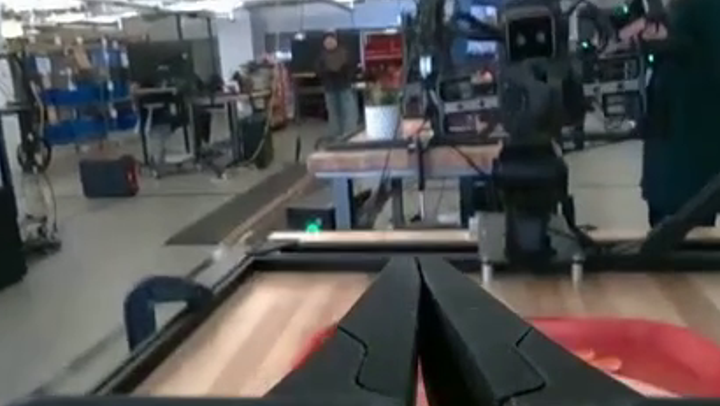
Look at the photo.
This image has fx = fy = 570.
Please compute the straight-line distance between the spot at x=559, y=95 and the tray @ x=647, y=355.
23 cm.
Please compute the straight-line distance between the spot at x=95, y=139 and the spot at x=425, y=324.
571 cm.
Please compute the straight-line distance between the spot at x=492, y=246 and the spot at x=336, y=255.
21 cm.
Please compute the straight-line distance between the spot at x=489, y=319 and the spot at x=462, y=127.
50 cm.
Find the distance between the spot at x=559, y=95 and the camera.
48 cm.
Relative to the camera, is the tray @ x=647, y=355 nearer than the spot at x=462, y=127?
Yes.
